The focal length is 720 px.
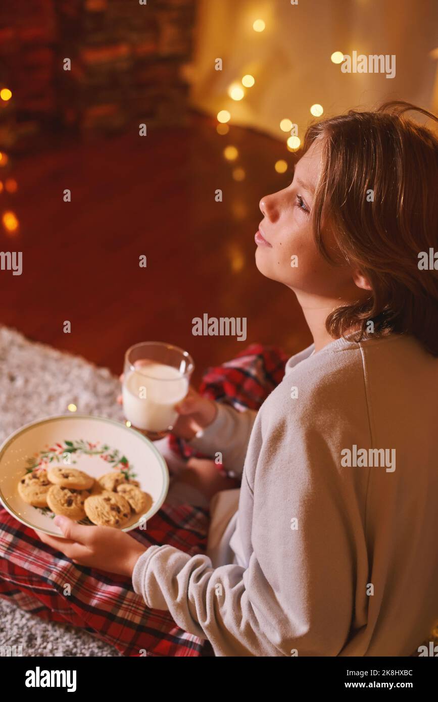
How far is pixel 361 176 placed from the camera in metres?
0.86

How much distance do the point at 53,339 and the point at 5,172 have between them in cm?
101

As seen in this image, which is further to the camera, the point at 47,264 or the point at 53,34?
the point at 53,34

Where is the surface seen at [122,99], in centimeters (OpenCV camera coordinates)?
(-40, -104, 300)

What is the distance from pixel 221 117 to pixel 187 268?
3.77ft

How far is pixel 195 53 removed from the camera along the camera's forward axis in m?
3.25

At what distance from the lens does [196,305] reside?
7.36 feet

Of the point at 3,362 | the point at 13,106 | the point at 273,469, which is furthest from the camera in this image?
the point at 13,106

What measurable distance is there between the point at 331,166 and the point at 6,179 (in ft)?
6.72

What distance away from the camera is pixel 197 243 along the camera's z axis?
2.54 m

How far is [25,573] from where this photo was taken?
1.12 m

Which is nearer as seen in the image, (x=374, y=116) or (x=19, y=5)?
(x=374, y=116)

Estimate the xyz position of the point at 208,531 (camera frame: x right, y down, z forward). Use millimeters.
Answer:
(-17, 308, 1237)

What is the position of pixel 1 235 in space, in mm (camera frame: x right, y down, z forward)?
(-719, -381, 2393)

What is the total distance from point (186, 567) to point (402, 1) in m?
2.25

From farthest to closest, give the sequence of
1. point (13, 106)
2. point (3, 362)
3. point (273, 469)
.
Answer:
point (13, 106)
point (3, 362)
point (273, 469)

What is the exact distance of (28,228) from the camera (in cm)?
245

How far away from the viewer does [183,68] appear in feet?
10.2

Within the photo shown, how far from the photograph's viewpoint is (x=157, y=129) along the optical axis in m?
3.18

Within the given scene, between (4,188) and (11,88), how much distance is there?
1.41 ft

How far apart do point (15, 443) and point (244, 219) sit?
1.65 m

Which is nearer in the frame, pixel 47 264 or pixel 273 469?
pixel 273 469

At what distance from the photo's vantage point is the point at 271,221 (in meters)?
0.99
